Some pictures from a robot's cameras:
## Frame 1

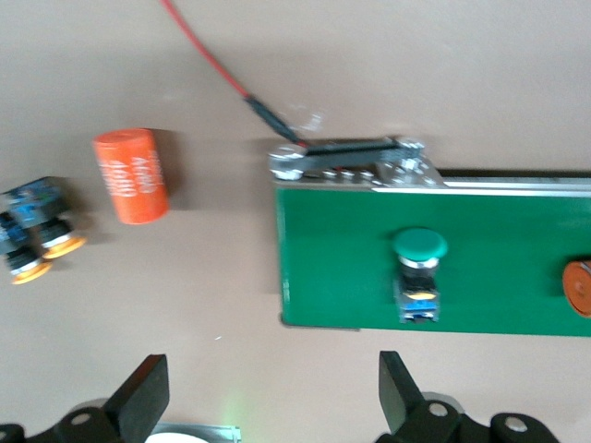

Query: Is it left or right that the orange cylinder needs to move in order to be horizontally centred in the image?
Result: right
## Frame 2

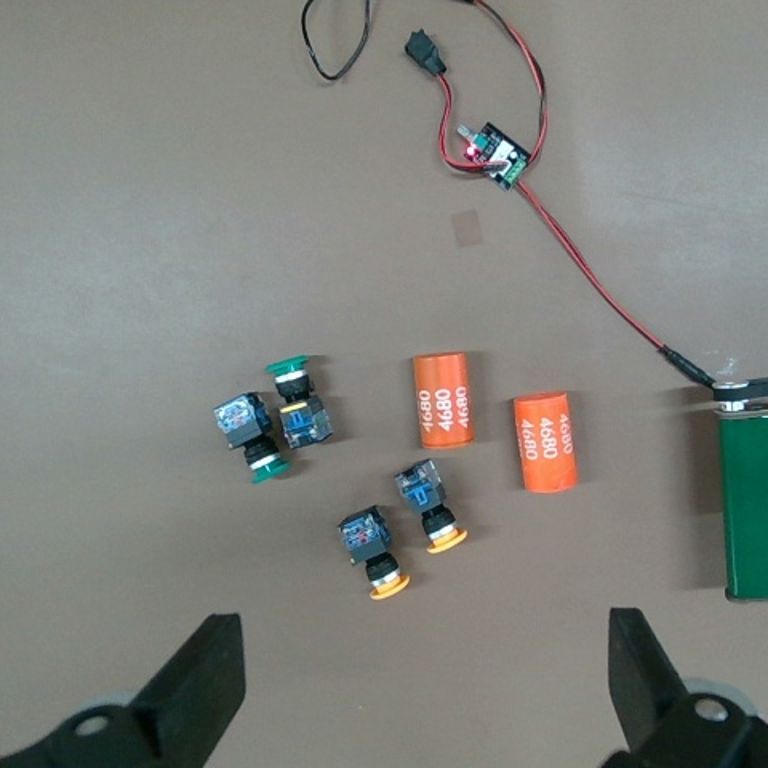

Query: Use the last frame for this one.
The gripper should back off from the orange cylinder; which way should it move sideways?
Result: left
